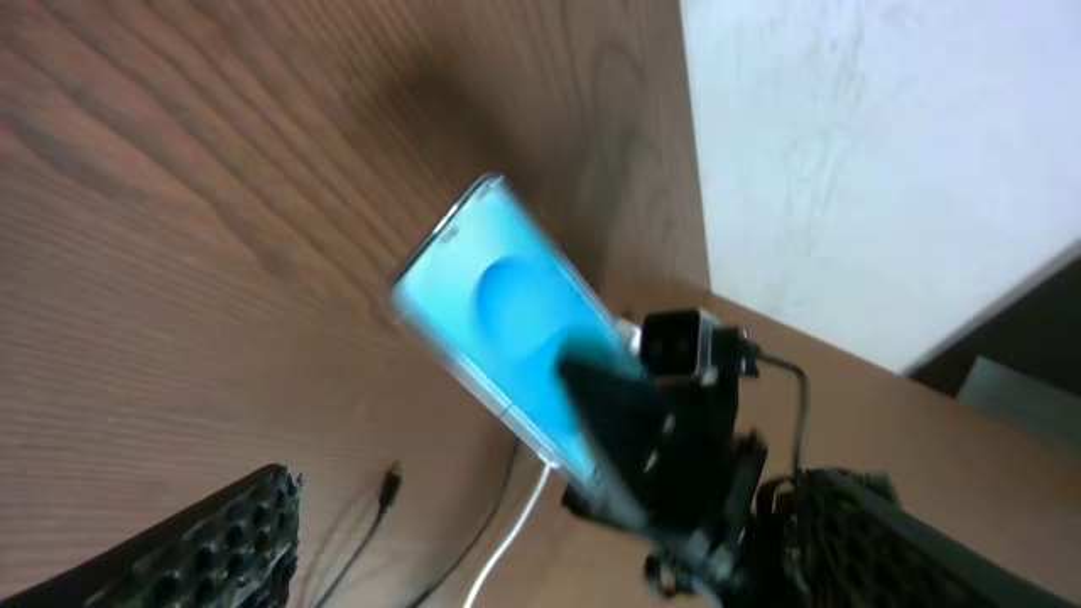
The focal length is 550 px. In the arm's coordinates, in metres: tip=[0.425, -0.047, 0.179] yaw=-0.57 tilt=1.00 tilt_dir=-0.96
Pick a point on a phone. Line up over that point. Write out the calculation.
Phone: at (494, 296)
Going straight down, the gripper lands at: (55, 166)
Offset right in the picture ~ 0.080 m
Offset up in the picture ~ -0.059 m
Picture right, in the arm's axes = (cos(yaw), sin(yaw)) = (cos(-0.57), sin(-0.57)) = (0.842, -0.540)
Picture up, in the arm's axes = (-sin(yaw), cos(yaw)) = (0.540, 0.842)
Move = offset right * picture right + offset up * picture up = 0.080 * (0.842, -0.540) + (-0.059) * (0.540, 0.842) = (0.036, -0.093) m
Goal = tip + move = (0.425, -0.047) + (0.036, -0.093) = (0.461, -0.140) m
Distance to move = sqrt(0.036**2 + (-0.093)**2) = 0.100 m
Lined up before the move (within 0.02 m)? 0.100 >= 0.02, so no
